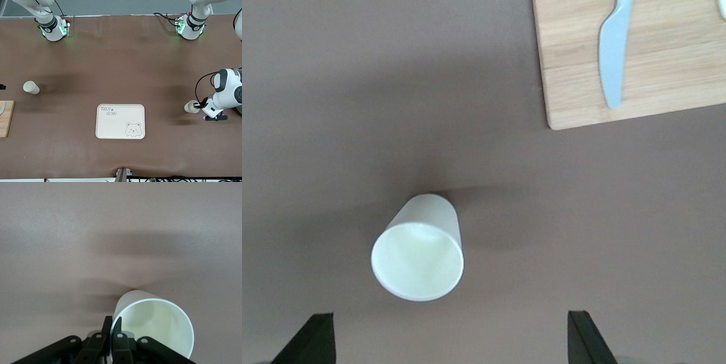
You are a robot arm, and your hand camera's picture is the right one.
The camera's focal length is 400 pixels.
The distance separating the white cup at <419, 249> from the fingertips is 22.9 centimetres.
